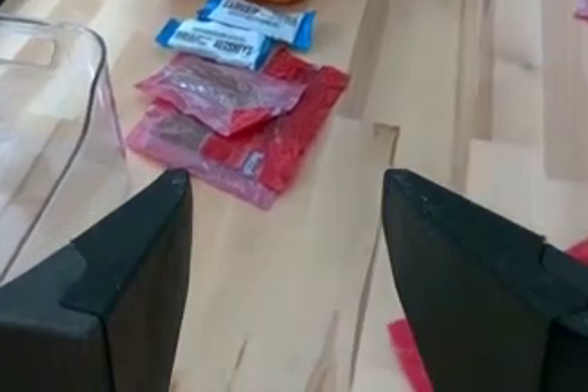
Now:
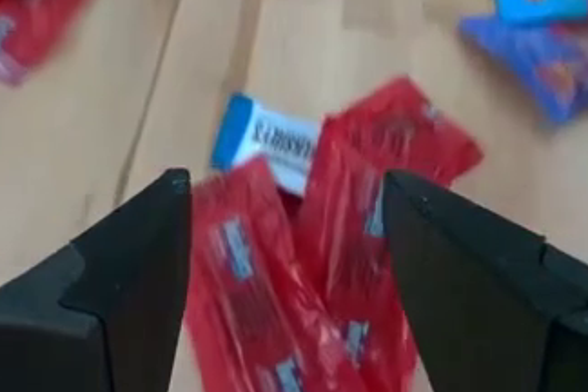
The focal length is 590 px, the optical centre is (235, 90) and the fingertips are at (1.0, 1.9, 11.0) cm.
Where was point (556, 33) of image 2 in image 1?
out of view
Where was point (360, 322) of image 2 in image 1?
out of view
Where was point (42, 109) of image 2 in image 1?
[290, 233]
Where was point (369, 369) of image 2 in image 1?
out of view
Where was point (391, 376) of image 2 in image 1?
out of view
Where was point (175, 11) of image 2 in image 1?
[393, 152]
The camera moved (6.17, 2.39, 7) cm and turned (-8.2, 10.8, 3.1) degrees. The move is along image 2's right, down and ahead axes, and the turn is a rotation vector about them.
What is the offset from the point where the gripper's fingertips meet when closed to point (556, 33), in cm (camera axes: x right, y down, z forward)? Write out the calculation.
In image 1: out of view, so can't triangulate
Depth by eye ≈ 29.6 cm
Right of the camera = (x - centre x) · depth / focal length = (556 - 235) · 29.6 / 590 = 16.1 cm
Down from the camera = (y - centre y) · depth / focal length = (33 - 90) · 29.6 / 590 = -2.9 cm
From the fingertips = (right, down, depth) - fingertips = (16.1, -2.9, 29.6) - (1.0, 1.9, 11.0) = (15.1, -4.8, 18.6) cm
Between the fingers? no
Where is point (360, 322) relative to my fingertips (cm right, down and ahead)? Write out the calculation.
In image 1: out of view, so can't triangulate
Depth by eye ≈ 21.4 cm
Right of the camera = (x - centre x) · depth / focal length = (360 - 235) · 21.4 / 590 = 4.5 cm
Down from the camera = (y - centre y) · depth / focal length = (322 - 90) · 21.4 / 590 = 8.4 cm
From the fingertips = (right, down, depth) - fingertips = (4.5, 8.4, 21.4) - (1.0, 1.9, 11.0) = (3.5, 6.5, 10.4) cm
Between the fingers? no
